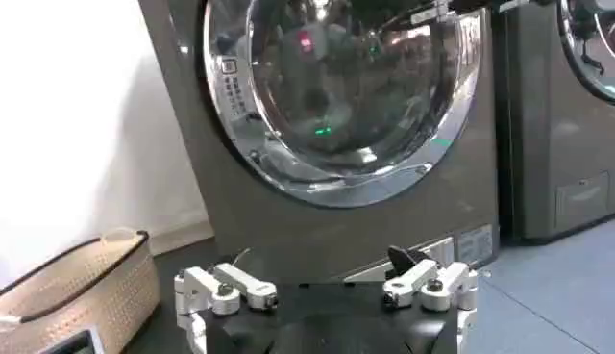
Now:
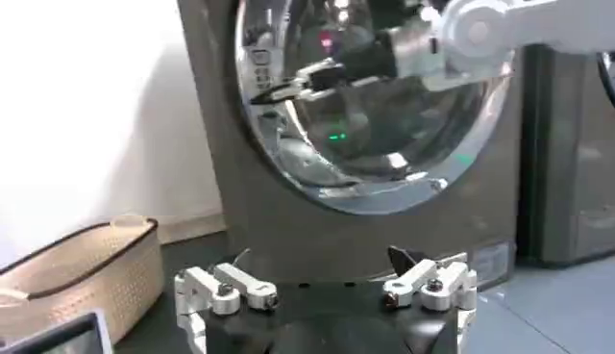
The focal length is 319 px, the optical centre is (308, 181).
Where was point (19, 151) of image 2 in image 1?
[0, 174]
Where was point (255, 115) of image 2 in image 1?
[228, 122]
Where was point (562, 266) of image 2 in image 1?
[545, 242]
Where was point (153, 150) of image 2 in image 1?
[138, 162]
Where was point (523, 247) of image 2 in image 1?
[506, 226]
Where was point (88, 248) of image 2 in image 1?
[80, 266]
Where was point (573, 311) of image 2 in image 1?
[556, 283]
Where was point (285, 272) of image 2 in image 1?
[276, 272]
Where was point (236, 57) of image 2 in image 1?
[206, 66]
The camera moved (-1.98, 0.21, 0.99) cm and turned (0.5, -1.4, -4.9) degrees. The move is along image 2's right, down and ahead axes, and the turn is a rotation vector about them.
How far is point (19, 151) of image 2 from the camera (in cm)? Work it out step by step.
In image 1: (0, 174)
Lens distortion: small
Without the rotation = (0, 174) rotated by (-0.5, 1.4, 4.9) degrees = (16, 152)
Parallax in x = 16 − 19 = -3 px, too small to triangulate
Depth ≈ 114.2 cm
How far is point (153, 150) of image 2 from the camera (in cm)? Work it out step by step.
In image 1: (138, 162)
Lens distortion: small
Without the rotation = (138, 162) rotated by (-0.5, 1.4, 4.9) degrees = (150, 151)
Parallax in x = 150 − 153 = -3 px, too small to triangulate
Depth ≈ 130.3 cm
